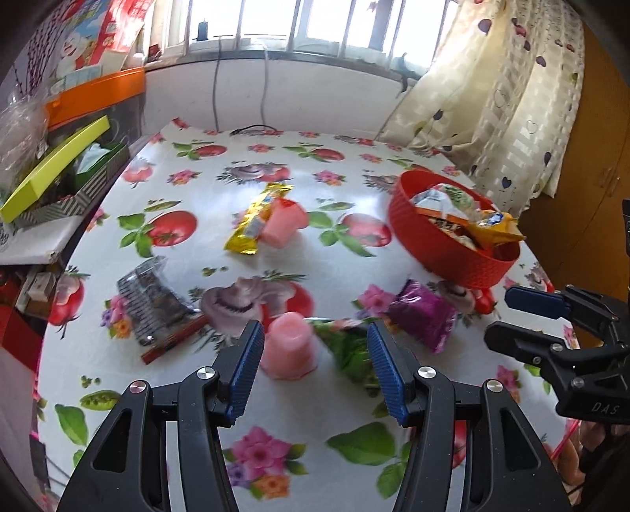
- Find the depth of the tipped pink cup at <284, 221>.
A. 247 mm B. 405 mm
- A
- So how far away from us is the upright pink jelly cup at <288, 347> in this picture?
A. 147 mm B. 85 mm C. 49 mm
- A
- What distance separates the point at <295, 469> from the green packet at <349, 349>?
A. 97 mm B. 181 mm
- A
- hey which is further back, the green packet at <349, 349> or the point at <327, 248>
A. the point at <327, 248> B. the green packet at <349, 349>
- A
- Along the viewing direction, how far away is the point at <191, 86>?
A. 690 mm B. 456 mm C. 301 mm
- B
- the camera and the red stick at <173, 340> more than 110 mm apart?
A. Yes B. No
- A
- Which would the camera see as farther away: the yellow packet at <258, 219> or the grey foil packet at <152, 297>?
A. the grey foil packet B. the yellow packet
- B
- Ranking the point at <329, 394> and the point at <491, 337> by distance from the camera, which comes out farther?
A. the point at <491, 337> B. the point at <329, 394>
- B
